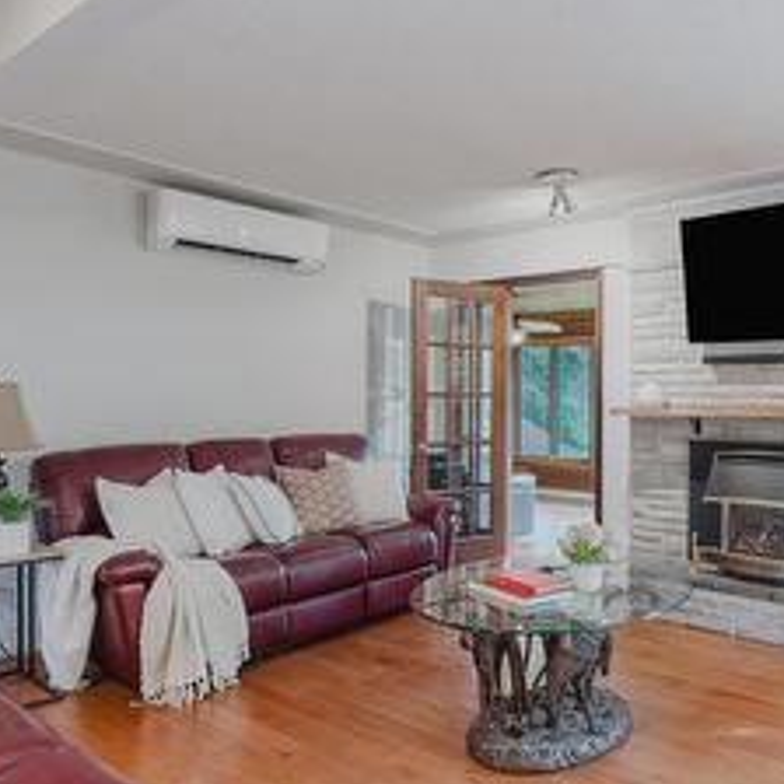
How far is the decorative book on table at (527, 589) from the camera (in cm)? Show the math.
Opposite edges: (470, 585), (574, 594)
Real span ≈ 37.0 cm
Span in pixels = √((574 - 470)² + (594 - 585)²) = 104 px
Focal length ≈ 810 px
Distance from the camera = focal length · real span / span in pixels = 810 · 37.0 / 104 = 288.2 cm
